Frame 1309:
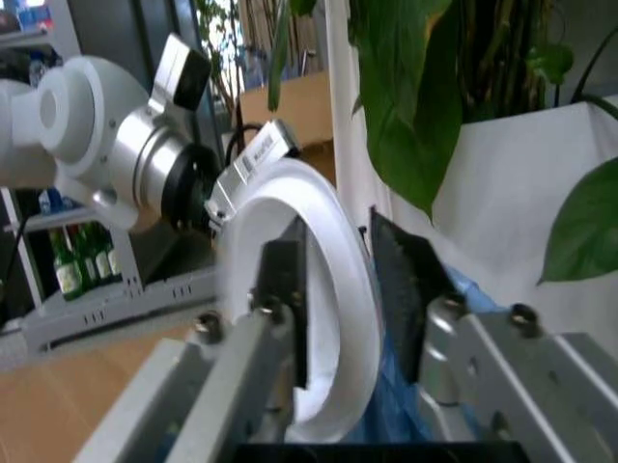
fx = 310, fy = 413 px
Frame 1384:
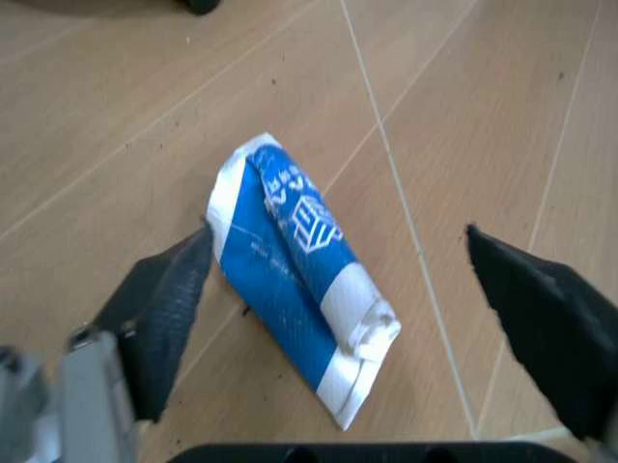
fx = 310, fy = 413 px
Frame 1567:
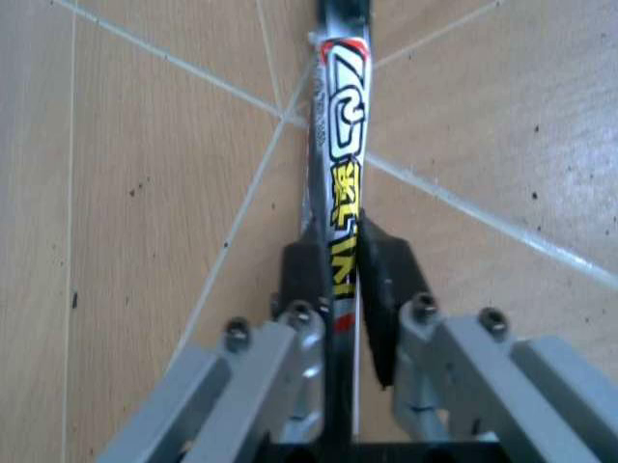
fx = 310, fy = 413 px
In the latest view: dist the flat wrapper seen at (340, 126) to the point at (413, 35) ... 0.07 metres
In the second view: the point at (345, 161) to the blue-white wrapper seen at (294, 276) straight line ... 0.12 metres
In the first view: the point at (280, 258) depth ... 0.11 metres
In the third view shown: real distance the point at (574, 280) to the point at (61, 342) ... 0.26 metres
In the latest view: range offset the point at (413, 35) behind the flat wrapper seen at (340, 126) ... 0.03 metres
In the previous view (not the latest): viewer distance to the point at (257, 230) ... 0.18 metres
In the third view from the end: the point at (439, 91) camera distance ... 0.32 metres
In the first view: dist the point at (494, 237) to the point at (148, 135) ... 0.42 metres
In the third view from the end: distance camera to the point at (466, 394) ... 0.08 metres
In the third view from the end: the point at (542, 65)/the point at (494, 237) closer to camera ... the point at (542, 65)
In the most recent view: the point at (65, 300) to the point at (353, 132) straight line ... 0.19 metres
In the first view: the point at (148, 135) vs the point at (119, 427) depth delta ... 0.23 metres
